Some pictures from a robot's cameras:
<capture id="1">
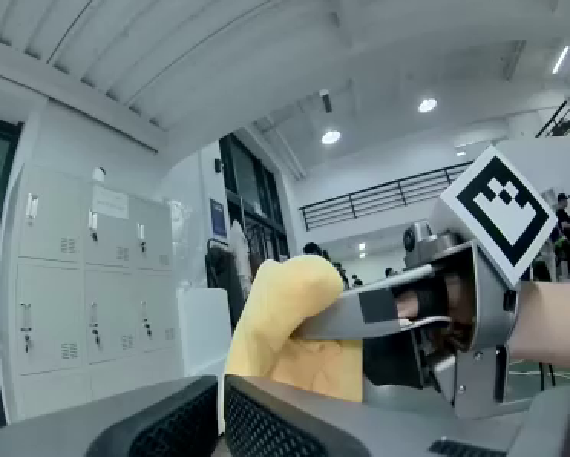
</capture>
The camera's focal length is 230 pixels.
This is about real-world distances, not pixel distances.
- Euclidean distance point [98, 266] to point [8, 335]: 0.5 m
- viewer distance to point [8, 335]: 0.4 m
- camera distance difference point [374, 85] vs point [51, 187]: 4.7 m
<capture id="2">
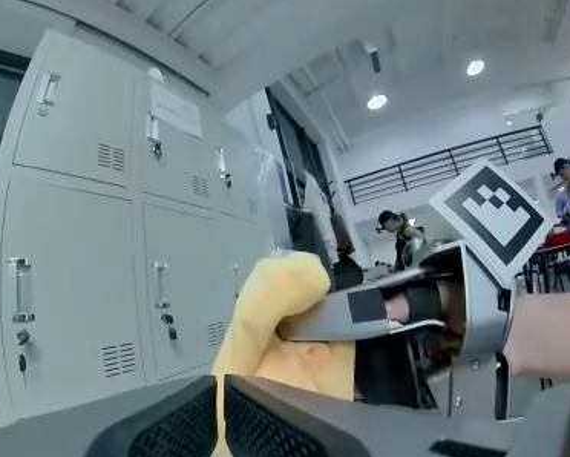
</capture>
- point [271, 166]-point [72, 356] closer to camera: point [72, 356]
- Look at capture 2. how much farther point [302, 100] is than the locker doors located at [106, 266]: 4.9 m
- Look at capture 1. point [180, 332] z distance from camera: 1.2 m
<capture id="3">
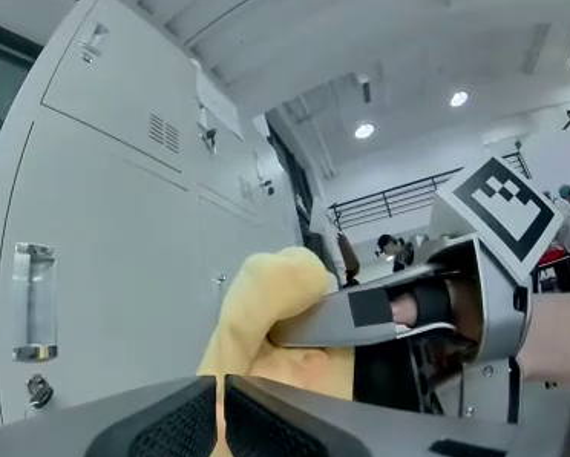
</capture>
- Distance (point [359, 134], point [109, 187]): 7.2 m
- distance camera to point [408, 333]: 0.1 m
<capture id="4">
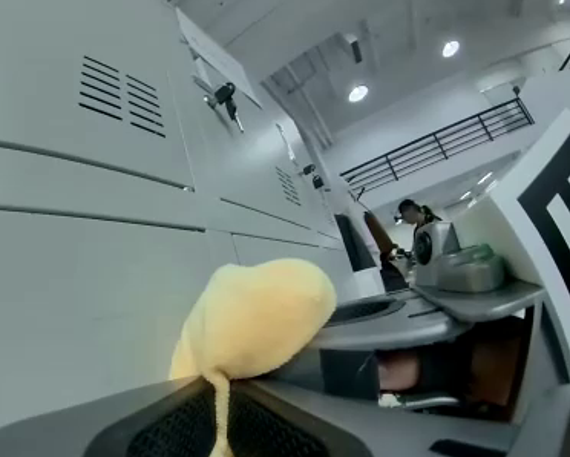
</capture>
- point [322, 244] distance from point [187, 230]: 0.4 m
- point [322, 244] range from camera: 0.5 m
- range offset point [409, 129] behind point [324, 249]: 5.9 m
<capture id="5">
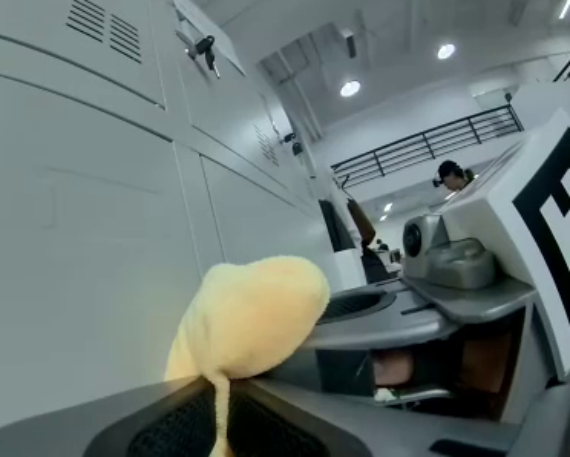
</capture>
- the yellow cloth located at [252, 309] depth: 0.1 m
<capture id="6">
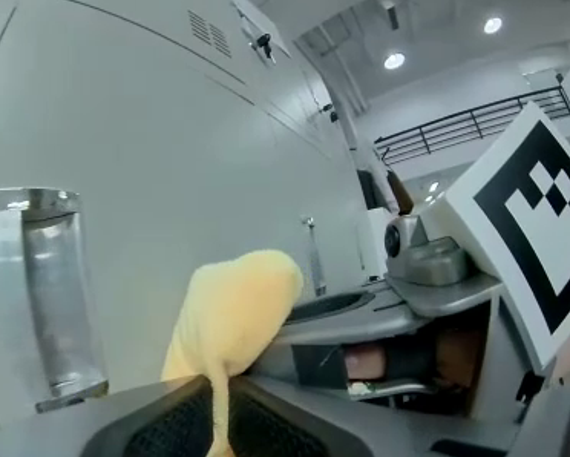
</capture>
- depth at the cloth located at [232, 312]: 0.1 m
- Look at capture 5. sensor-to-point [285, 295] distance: 0.1 m
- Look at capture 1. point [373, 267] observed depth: 7.4 m
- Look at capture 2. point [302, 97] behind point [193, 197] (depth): 4.6 m
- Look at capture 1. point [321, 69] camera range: 1.8 m
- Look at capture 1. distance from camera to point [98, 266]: 0.8 m
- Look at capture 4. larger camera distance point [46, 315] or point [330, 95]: point [330, 95]
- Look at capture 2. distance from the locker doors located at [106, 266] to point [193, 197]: 0.3 m
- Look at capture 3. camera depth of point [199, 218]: 0.4 m
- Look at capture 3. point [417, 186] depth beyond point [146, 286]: 6.5 m
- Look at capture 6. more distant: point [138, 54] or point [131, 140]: point [138, 54]
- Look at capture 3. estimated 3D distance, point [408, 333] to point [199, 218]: 0.4 m
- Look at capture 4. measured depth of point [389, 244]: 1.6 m
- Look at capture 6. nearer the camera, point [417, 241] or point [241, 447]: point [241, 447]
